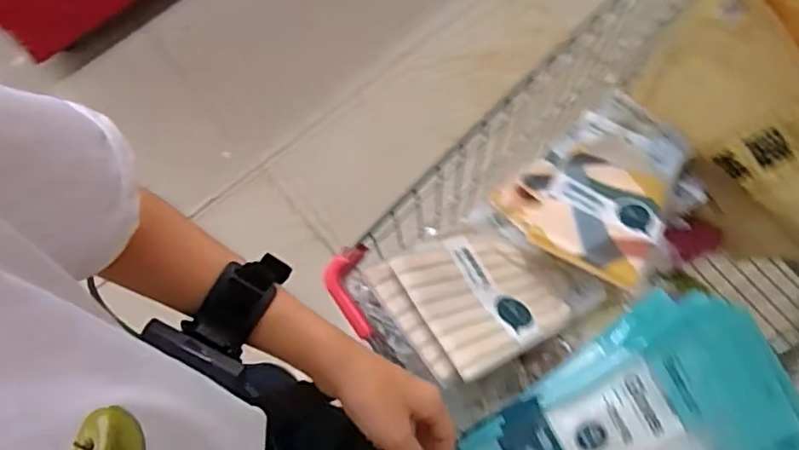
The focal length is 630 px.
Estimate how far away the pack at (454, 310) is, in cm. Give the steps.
Edge pixels: (415, 352), (561, 268)
Physical size ≈ 18.9 cm
Size in the image = √((561 − 415)² + (352 − 268)²) = 168 px
Depth = focal length × physical size ÷ size in the image = 630 × 18.9 ÷ 168 = 70.9 cm
